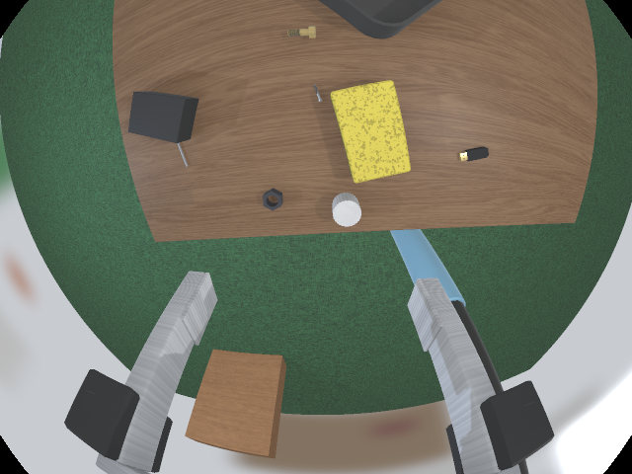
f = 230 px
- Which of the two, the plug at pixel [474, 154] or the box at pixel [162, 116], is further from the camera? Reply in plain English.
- I think the plug.
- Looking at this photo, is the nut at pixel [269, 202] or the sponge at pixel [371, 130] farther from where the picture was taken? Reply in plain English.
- The more distant is the nut.
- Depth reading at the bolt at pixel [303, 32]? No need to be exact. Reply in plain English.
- 20cm.
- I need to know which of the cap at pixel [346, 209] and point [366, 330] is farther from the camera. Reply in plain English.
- Point [366, 330] is the farther one.
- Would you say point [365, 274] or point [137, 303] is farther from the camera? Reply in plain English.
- Point [137, 303], it's more distant.
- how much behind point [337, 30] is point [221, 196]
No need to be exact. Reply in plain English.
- Close to 12cm.
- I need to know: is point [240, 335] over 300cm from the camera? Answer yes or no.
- No.
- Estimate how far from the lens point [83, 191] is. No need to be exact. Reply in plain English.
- I'd say 126cm.
